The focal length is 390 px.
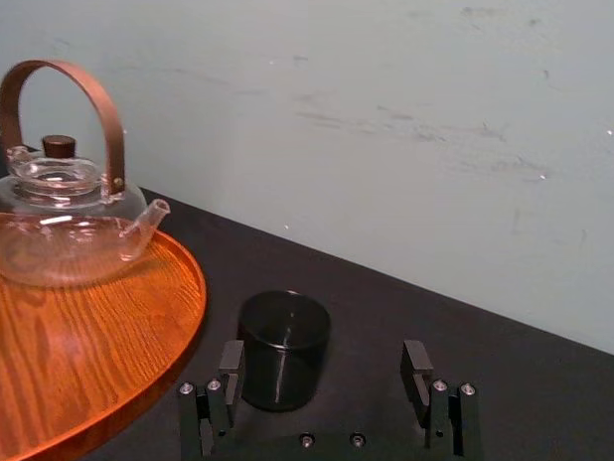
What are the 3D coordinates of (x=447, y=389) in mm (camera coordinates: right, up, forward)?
(54, -62, 149)

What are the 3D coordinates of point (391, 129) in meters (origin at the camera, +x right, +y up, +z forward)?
(0.093, 0.111, 0.429)

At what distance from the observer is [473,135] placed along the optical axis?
396mm

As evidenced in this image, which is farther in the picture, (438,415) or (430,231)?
(430,231)

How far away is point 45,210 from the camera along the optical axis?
33.0 cm

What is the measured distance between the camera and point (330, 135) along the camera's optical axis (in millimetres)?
461

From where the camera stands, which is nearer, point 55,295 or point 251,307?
point 251,307

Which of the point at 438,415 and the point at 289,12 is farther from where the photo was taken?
the point at 289,12

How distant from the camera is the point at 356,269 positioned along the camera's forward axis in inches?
18.94

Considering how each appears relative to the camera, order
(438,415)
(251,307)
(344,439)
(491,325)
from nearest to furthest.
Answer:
(344,439) → (438,415) → (251,307) → (491,325)

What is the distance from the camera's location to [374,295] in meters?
0.434

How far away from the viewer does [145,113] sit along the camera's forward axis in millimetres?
575

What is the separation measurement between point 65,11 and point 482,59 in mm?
590

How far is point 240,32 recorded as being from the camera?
18.51 inches

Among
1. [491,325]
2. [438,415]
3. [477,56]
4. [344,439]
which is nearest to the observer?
[344,439]

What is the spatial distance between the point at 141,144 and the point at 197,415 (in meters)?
0.539

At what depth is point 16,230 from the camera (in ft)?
1.064

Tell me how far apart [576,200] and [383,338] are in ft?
0.755

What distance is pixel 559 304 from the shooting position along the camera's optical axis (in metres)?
0.409

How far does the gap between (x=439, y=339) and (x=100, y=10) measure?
0.618 meters

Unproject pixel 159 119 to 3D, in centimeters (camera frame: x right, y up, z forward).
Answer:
(-21.3, 16.0, 56.7)

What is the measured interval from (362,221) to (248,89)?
0.215 metres

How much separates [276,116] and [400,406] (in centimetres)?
35.1
